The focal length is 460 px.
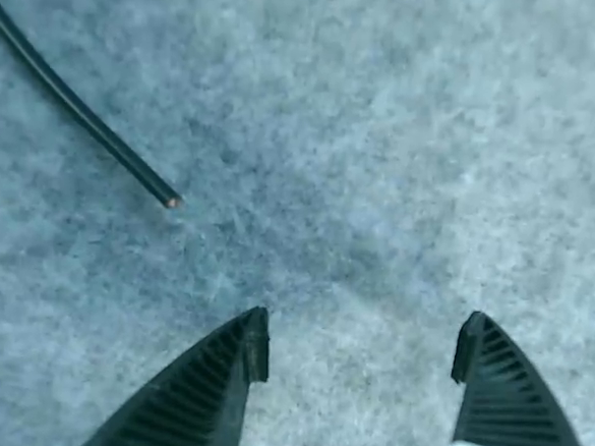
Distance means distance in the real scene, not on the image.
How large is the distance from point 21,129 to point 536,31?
0.461ft

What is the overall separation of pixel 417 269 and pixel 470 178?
3.0 cm

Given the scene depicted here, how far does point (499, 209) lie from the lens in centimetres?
13.1

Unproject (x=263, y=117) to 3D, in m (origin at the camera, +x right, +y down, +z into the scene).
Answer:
(-0.009, -0.028, 0.123)

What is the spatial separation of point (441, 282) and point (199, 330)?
0.228 ft

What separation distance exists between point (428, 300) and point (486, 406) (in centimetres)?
4.6

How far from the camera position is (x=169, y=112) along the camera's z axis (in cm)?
12.1

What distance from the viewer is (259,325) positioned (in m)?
0.11

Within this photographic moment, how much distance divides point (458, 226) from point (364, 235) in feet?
0.09

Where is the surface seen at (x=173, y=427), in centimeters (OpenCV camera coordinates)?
(-2.3, 3.7, 8.4)

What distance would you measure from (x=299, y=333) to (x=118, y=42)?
0.09 meters

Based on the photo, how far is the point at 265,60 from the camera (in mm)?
122

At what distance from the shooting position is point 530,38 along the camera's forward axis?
12.8 cm

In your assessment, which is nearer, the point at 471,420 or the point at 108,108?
the point at 471,420

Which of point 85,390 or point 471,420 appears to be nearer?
point 471,420

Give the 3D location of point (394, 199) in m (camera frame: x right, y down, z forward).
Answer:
(0.027, -0.007, 0.127)

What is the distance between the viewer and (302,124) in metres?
0.12

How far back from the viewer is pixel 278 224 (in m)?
0.12

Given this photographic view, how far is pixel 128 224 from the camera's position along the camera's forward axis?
12.2 cm

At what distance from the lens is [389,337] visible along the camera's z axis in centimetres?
13.1
